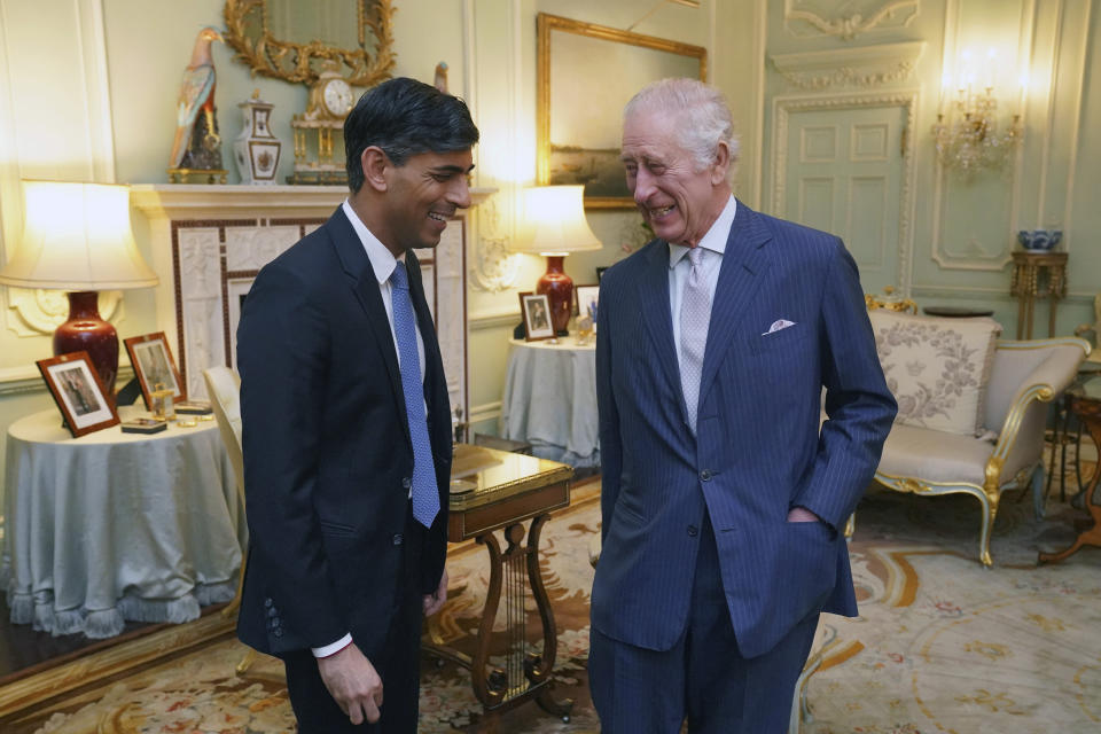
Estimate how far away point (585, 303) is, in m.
6.24
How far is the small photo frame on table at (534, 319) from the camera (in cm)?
585.9
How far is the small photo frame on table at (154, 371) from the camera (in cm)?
390.4
